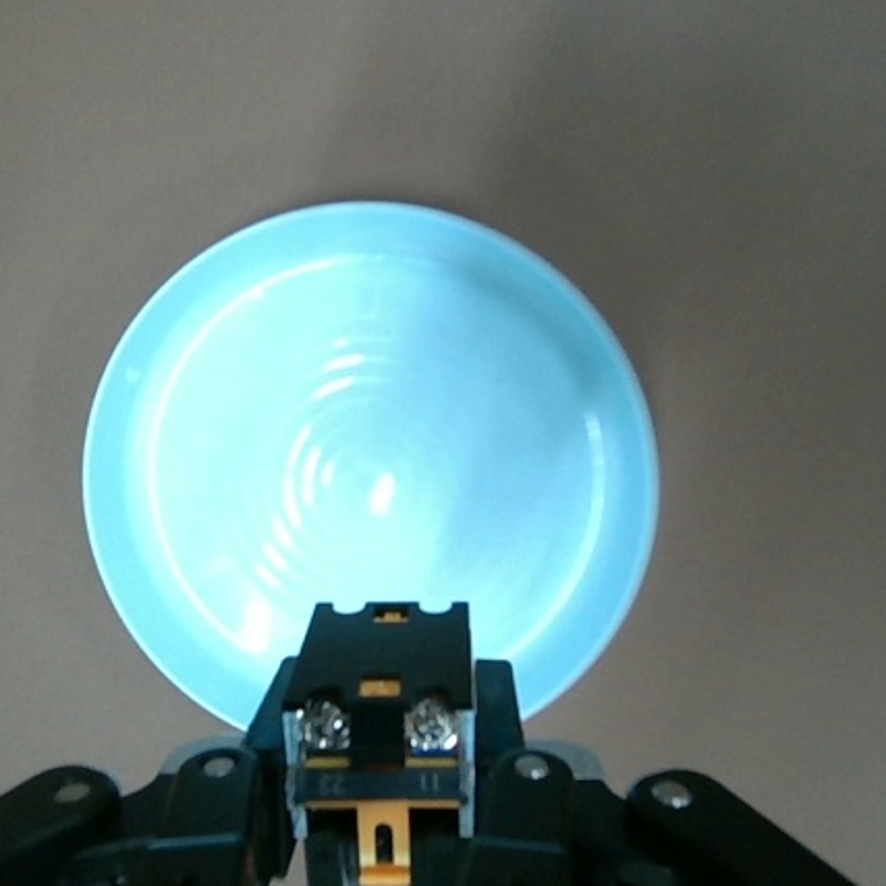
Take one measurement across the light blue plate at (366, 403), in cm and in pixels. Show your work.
Physical size ~ 18.6 cm
Edge pixels: (83, 472), (655, 451)
Size in pixels = sqrt((655 - 83)**2 + (472 - 451)**2) = 572 px
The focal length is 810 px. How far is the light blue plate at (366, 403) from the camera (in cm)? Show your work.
Depth = focal length * physical size / size in pixels = 810 * 18.6 / 572 = 26.3 cm
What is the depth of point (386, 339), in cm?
26.5
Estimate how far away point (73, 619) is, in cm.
28.8
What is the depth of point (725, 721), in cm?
29.6
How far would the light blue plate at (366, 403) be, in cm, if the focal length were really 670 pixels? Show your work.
Depth = focal length * physical size / size in pixels = 670 * 18.6 / 572 = 21.8 cm
